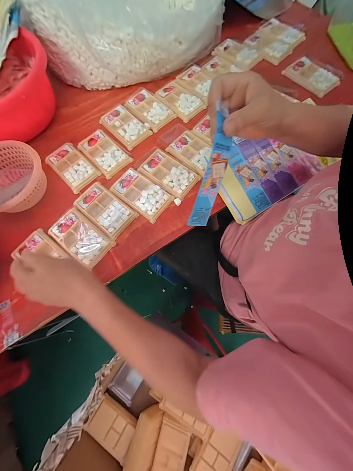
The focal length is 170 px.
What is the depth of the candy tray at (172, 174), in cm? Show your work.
Endpoints: (147, 157), (190, 189)
Real span ≈ 12.7 cm
Span in pixels = √((190 − 147)² + (189 − 157)²) = 54 px
Distance from the camera = focal length × real span ÷ span in pixels = 170 × 12.7 ÷ 54 = 40.0 cm
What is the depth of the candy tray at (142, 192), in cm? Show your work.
Endpoints: (120, 177), (163, 210)
Real span ≈ 12.7 cm
Span in pixels = √((163 − 120)² + (210 − 177)²) = 54 px
Distance from the camera = focal length × real span ÷ span in pixels = 170 × 12.7 ÷ 54 = 40.0 cm
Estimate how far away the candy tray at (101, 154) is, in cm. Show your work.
Endpoints: (88, 136), (120, 170)
Real span ≈ 11.9 cm
Span in pixels = √((120 − 88)² + (170 − 136)²) = 47 px
Distance from the camera = focal length × real span ÷ span in pixels = 170 × 11.9 ÷ 47 = 43.0 cm
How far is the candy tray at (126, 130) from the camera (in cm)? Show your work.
Endpoints: (109, 111), (141, 141)
Real span ≈ 11.9 cm
Span in pixels = √((141 − 109)² + (141 − 111)²) = 44 px
Distance from the camera = focal length × real span ÷ span in pixels = 170 × 11.9 ÷ 44 = 46.0 cm
